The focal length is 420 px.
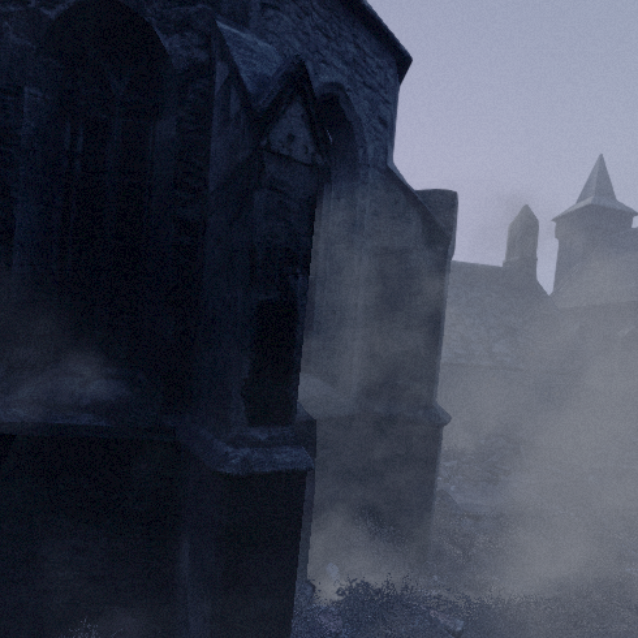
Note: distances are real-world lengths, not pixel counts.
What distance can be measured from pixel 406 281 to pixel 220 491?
3987mm

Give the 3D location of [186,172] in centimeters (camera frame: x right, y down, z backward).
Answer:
(-131, -145, -448)

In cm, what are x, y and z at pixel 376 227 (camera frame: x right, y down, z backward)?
(85, -128, -605)

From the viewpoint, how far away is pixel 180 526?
145 inches

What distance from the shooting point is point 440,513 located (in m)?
7.18

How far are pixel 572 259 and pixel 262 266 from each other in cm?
3625

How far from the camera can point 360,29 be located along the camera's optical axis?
5.68m

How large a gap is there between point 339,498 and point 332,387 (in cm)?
148

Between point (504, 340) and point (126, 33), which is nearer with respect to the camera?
point (126, 33)

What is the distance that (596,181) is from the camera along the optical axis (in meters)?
32.7

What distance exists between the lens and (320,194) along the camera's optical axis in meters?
5.96

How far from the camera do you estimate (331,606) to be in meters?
4.79

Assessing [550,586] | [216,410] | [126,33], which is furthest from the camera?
[550,586]

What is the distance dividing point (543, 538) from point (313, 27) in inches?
310

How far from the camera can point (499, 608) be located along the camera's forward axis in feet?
14.7

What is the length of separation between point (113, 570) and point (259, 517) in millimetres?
1736

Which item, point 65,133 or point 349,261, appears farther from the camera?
point 349,261

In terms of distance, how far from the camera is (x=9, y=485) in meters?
3.60

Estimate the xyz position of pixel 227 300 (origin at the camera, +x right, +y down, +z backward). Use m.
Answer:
(-0.74, -0.14, -3.50)

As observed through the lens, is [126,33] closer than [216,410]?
No

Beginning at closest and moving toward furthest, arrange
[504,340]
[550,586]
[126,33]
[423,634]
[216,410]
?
1. [216,410]
2. [423,634]
3. [126,33]
4. [550,586]
5. [504,340]

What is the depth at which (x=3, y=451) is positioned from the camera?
360 centimetres

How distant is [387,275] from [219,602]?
4.47 m
